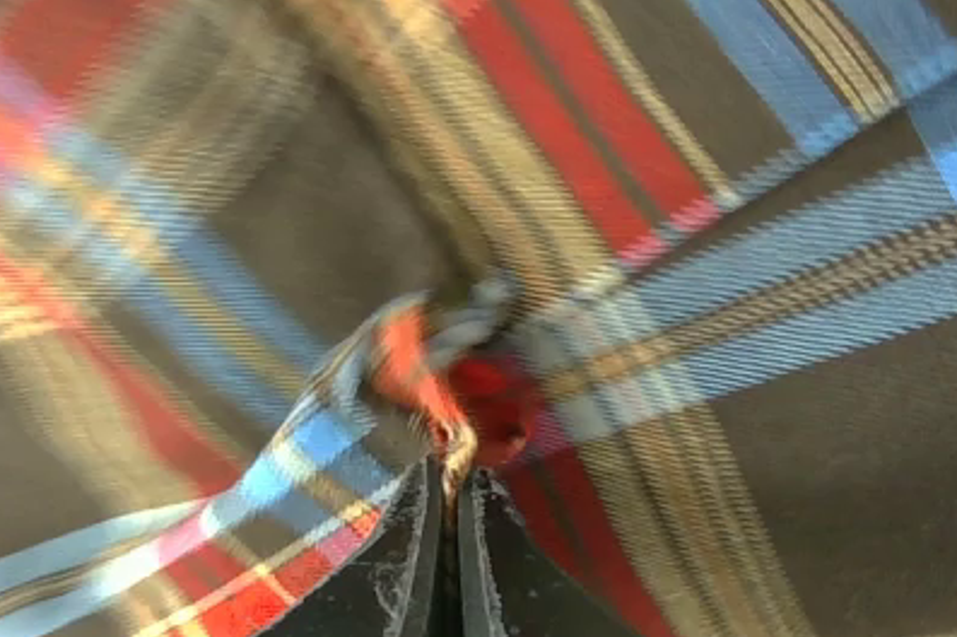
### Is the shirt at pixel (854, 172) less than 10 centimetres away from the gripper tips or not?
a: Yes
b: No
a: Yes

